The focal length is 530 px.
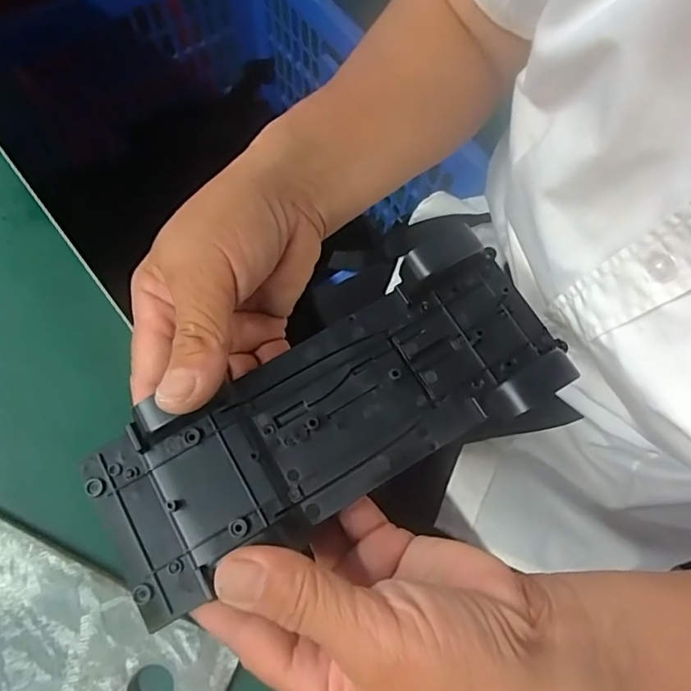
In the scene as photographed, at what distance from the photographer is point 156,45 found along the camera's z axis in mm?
971

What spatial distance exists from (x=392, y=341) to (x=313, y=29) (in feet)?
2.655

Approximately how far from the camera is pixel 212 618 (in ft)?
0.631

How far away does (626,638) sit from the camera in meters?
0.188

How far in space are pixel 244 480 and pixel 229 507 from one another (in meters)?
0.011

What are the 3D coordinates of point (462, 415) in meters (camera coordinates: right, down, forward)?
(0.048, 0.029, 0.219)

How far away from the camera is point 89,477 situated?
20.7 cm

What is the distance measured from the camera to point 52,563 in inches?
9.20

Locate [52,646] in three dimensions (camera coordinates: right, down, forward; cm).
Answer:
(-12.3, 12.6, 22.3)

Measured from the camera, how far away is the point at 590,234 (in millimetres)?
247

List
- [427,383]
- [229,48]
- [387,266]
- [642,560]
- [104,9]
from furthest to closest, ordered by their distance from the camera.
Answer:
1. [229,48]
2. [104,9]
3. [387,266]
4. [642,560]
5. [427,383]

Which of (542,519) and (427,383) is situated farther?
(542,519)

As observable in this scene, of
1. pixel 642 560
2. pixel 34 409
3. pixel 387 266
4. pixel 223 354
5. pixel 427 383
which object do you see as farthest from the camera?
pixel 387 266

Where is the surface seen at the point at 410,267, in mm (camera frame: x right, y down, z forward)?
(27, -33, 225)

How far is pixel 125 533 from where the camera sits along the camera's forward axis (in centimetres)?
20.6

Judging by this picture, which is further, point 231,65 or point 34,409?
point 231,65

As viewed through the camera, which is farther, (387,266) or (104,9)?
(104,9)

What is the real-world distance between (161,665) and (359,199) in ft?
0.760

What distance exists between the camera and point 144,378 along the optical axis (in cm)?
22.0

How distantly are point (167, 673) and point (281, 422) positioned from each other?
115 mm

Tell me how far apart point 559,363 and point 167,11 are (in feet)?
3.297

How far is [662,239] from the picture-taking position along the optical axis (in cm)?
21.3

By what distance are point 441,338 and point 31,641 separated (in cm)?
21.5
